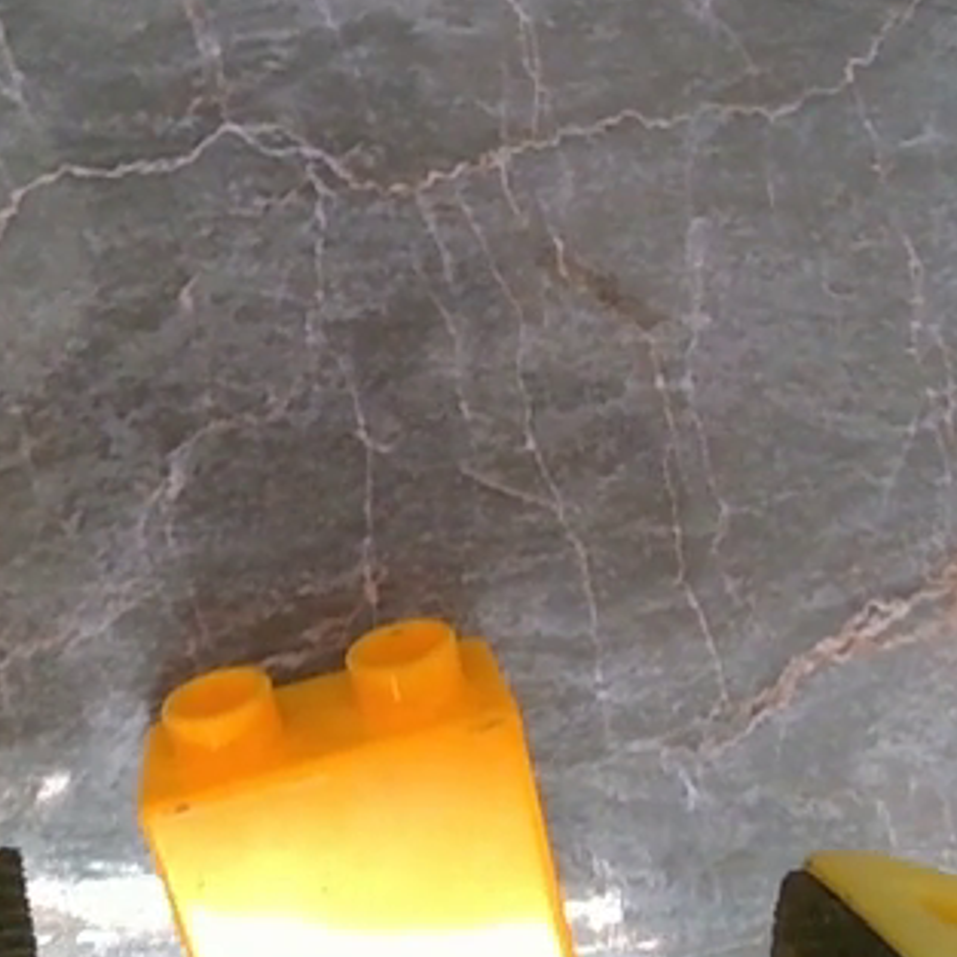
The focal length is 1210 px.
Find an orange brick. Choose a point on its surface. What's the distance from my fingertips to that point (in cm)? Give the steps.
Where the fingertips would meet: pixel (400, 906), depth ≈ 9.4 cm
Orange brick: pixel (365, 934), depth ≈ 9.8 cm
Forward = object depth − fingertip depth = 9.8 − 9.4 = 0.4 cm
Right of the fingertips ≈ -0.3 cm
Down from the fingertips ≈ 0.4 cm
Straight-line distance = √(forward² + right² + down²) = √(0.4² + (-0.3)² + 0.4²) = 0.6 cm
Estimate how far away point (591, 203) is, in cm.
10.2
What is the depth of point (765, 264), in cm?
10.5
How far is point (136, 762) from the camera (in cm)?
11.0
